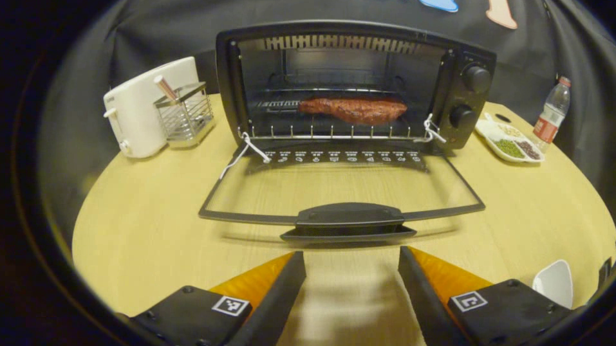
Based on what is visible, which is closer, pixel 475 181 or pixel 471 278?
pixel 471 278

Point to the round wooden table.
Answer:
(146, 235)

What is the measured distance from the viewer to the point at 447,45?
5.74 inches

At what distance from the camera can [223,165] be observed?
11.99 inches

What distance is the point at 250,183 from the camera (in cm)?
25.9

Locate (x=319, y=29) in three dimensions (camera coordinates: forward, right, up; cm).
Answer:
(15.7, 0.3, 16.1)

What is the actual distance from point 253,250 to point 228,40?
251mm

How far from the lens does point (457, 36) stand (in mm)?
380

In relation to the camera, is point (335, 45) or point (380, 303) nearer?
point (380, 303)

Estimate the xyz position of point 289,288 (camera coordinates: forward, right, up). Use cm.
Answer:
(11.0, -1.5, -8.2)

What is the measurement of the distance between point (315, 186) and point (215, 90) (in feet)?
1.783

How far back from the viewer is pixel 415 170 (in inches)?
9.71

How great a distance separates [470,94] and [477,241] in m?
0.206

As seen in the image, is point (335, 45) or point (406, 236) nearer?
point (406, 236)

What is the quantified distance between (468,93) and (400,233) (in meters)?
0.214

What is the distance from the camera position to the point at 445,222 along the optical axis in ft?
0.605

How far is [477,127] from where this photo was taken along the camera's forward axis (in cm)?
30.7

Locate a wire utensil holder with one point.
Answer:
(185, 113)

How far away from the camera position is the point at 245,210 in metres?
0.220

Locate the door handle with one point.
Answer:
(348, 215)
